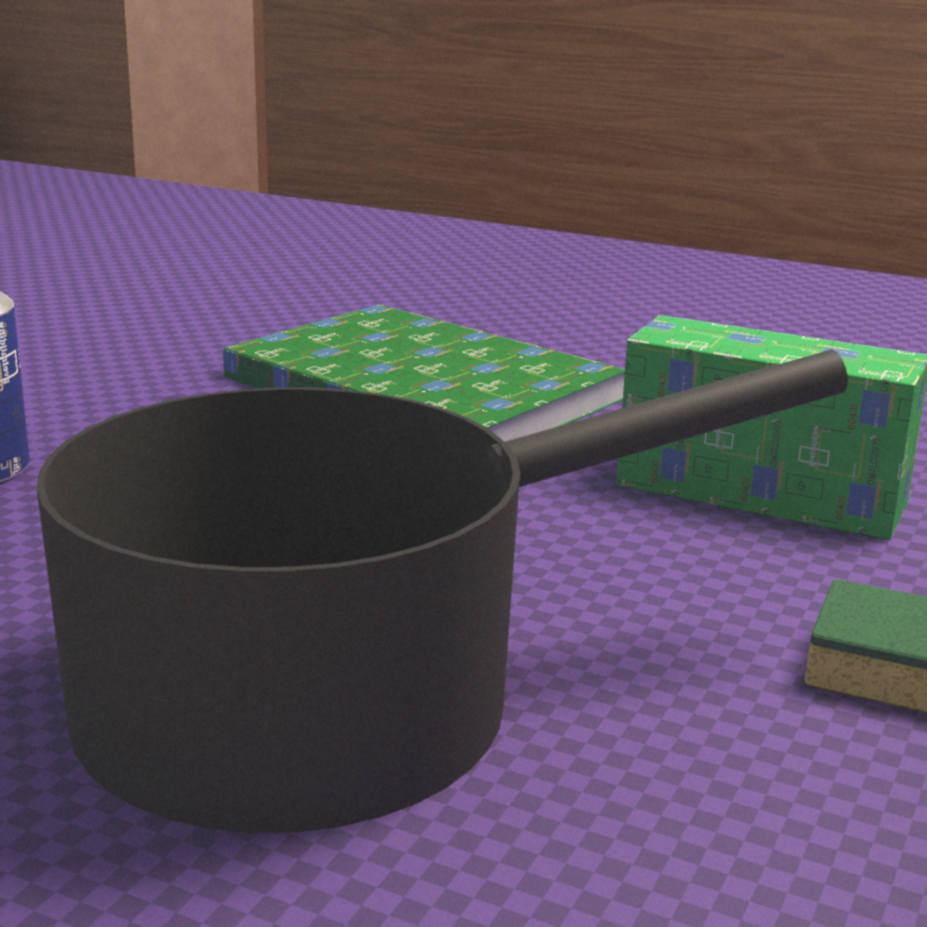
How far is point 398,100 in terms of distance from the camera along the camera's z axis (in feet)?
11.590

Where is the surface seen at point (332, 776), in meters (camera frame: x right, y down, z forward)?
(-0.050, 0.120, 0.530)

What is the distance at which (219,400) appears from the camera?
2.178 feet

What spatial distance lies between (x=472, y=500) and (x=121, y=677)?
0.624ft

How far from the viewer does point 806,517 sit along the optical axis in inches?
32.17

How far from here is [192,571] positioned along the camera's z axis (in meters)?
0.492

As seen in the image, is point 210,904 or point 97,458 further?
point 97,458

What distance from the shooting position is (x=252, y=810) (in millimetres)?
532

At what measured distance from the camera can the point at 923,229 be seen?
306.6cm

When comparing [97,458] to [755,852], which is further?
[97,458]

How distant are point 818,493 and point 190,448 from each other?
14.56 inches

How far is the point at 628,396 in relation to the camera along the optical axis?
841 millimetres

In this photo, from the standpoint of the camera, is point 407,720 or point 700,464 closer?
point 407,720

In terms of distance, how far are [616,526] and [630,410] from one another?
195 mm

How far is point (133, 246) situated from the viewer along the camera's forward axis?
142.2 centimetres

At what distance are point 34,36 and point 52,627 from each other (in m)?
3.694

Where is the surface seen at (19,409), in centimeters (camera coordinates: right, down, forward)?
(-27.1, -3.3, 84.2)
